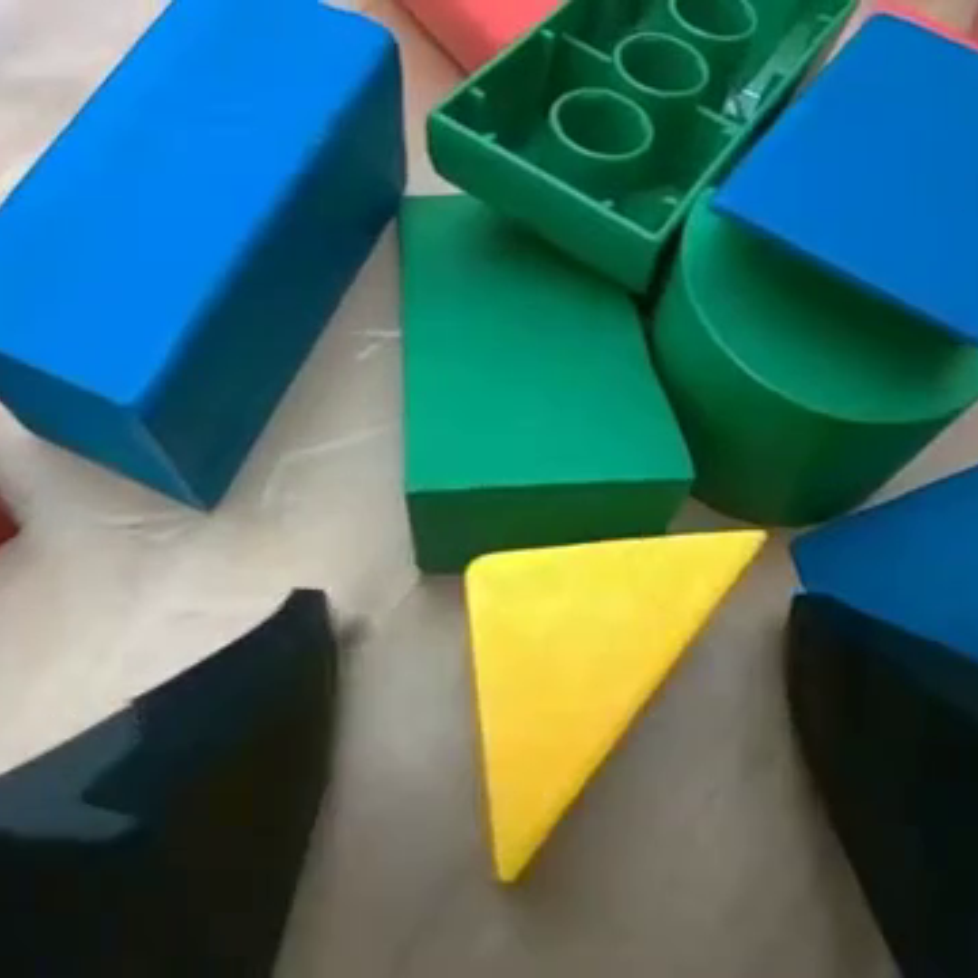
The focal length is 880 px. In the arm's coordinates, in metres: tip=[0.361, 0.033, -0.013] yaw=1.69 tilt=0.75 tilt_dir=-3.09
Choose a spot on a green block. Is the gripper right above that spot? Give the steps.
Green block: pixel (525, 381)
Going straight down, the gripper lands at: (558, 651)
Offset right in the picture ≈ -0.006 m
Offset up in the picture ≈ 0.027 m
Picture right, in the arm's axes = (cos(yaw), sin(yaw)) = (cos(1.69), sin(1.69)) = (-0.119, 0.993)
Picture up, in the arm's axes = (-sin(yaw), cos(yaw)) = (-0.993, -0.119)
Move = offset right × picture right + offset up × picture up = -0.006 × (-0.119, 0.993) + 0.027 × (-0.993, -0.119) = (-0.026, -0.009) m
Target = tip + move = (0.361, 0.033) + (-0.026, -0.009) = (0.335, 0.024) m
Length of the move = √((-0.026)² + (-0.009)²) = 0.028 m
Lined up (within 0.02 m)? 0.028 ≥ 0.02, so no
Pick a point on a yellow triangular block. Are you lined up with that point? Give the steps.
Yellow triangular block: pixel (588, 661)
Going straight down, the gripper lands at: (558, 651)
Offset right in the picture ≈ -0.001 m
Offset up in the picture ≈ -0.006 m
Picture right, in the arm's axes = (cos(yaw), sin(yaw)) = (cos(1.69), sin(1.69)) = (-0.119, 0.993)
Picture up, in the arm's axes = (-sin(yaw), cos(yaw)) = (-0.993, -0.119)
Move = offset right × picture right + offset up × picture up = -0.001 × (-0.119, 0.993) + (-0.006) × (-0.993, -0.119) = (0.006, 0.000) m
Target = tip + move = (0.361, 0.033) + (0.006, 0.000) = (0.367, 0.033) m
Length of the move = √(0.006² + 0.000²) = 0.006 m
Lined up (within 0.02 m)? 0.006 < 0.02, so yes
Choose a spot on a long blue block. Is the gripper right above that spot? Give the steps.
Long blue block: pixel (172, 232)
Going straight down, the gripper lands at: (558, 651)
Offset right in the picture ≈ -0.045 m
Offset up in the picture ≈ 0.039 m
Picture right, in the arm's axes = (cos(yaw), sin(yaw)) = (cos(1.69), sin(1.69)) = (-0.119, 0.993)
Picture up, in the arm's axes = (-sin(yaw), cos(yaw)) = (-0.993, -0.119)
Move = offset right × picture right + offset up × picture up = -0.045 × (-0.119, 0.993) + 0.039 × (-0.993, -0.119) = (-0.033, -0.049) m
Target = tip + move = (0.361, 0.033) + (-0.033, -0.049) = (0.328, -0.016) m
Length of the move = √((-0.033)² + (-0.049)²) = 0.059 m
Lined up (within 0.02 m)? 0.059 ≥ 0.02, so no
